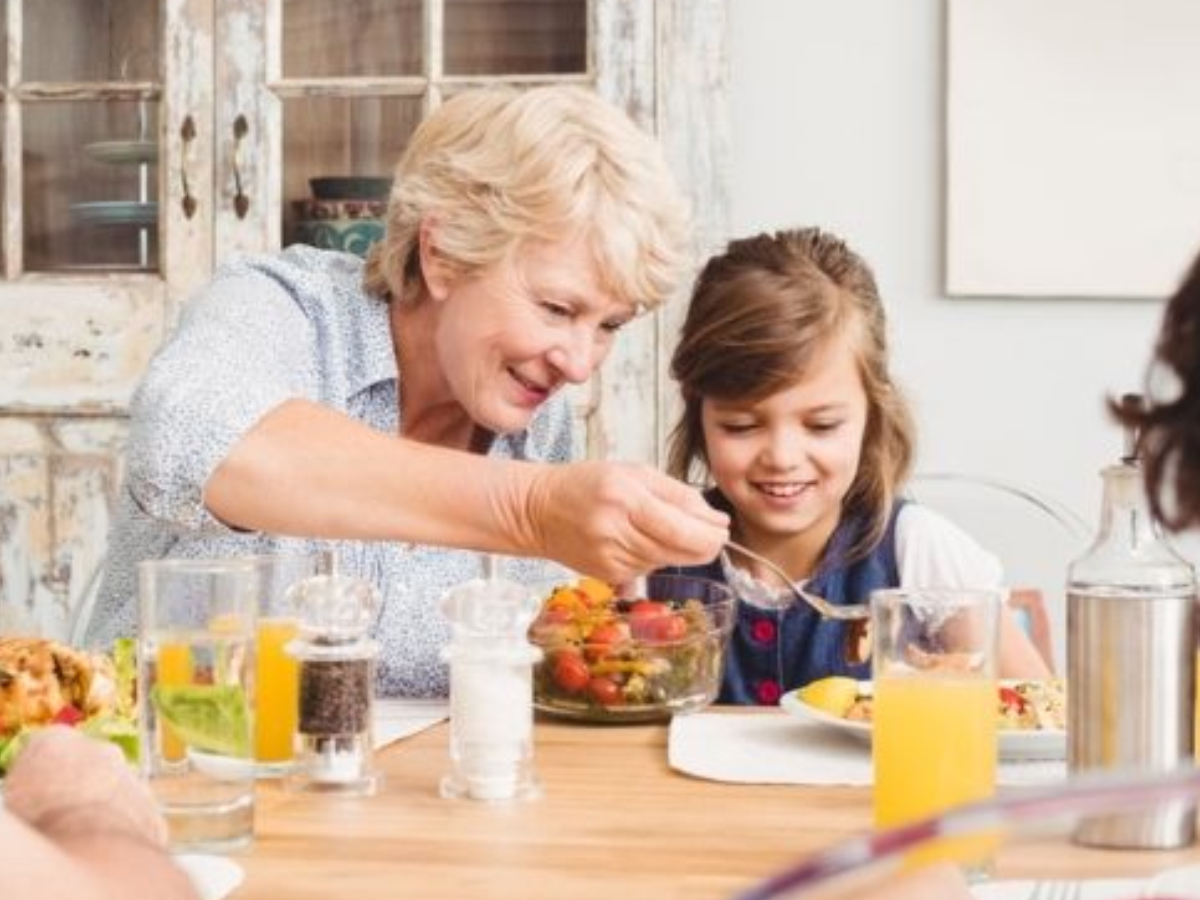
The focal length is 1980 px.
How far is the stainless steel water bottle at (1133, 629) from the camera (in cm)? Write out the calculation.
Endpoints: (1133, 459), (1124, 850)
Physical span ≈ 25.2 cm
Span in pixels = √((1133 - 1124)² + (850 - 459)²) = 391 px
Distance = focal length × physical span / span in pixels = 1980 × 25.2 / 391 = 127.6 cm
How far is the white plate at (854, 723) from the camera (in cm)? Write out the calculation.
Endpoints: (790, 714), (1064, 726)
Physical span ≈ 20.9 cm
Span in pixels = √((1064 - 790)² + (726 - 714)²) = 274 px
Distance = focal length × physical span / span in pixels = 1980 × 20.9 / 274 = 151.0 cm
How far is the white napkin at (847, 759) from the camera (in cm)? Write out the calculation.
Endpoints: (665, 761), (1062, 761)
Physical span ≈ 31.8 cm
Span in pixels = 1062 - 665 = 397 px
Distance = focal length × physical span / span in pixels = 1980 × 31.8 / 397 = 158.6 cm
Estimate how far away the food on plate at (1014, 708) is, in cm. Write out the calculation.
Endpoints: (799, 703), (1064, 707)
Physical span ≈ 21.2 cm
Span in pixels = √((1064 - 799)² + (707 - 703)²) = 265 px
Distance = focal length × physical span / span in pixels = 1980 × 21.2 / 265 = 158.4 cm
